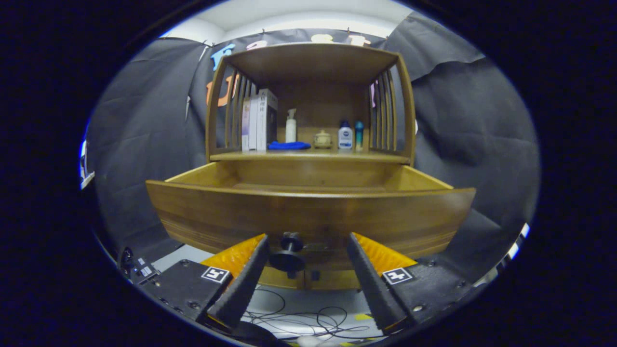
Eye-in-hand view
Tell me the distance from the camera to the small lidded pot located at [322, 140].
The camera is separated from the small lidded pot located at [322, 140] by 0.598 m.
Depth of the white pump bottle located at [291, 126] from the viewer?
Relative to the camera, the white pump bottle located at [291, 126] sits at a depth of 0.621 m.
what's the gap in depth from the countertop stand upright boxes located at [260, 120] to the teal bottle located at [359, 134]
Taking the countertop stand upright boxes located at [260, 120] as the reference, the teal bottle located at [359, 134] is farther away by 0.128 m.
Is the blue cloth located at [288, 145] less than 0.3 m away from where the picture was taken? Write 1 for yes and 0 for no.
0
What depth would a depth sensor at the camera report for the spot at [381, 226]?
Along the camera's viewing axis, the spot at [381, 226] is 0.156 m out.
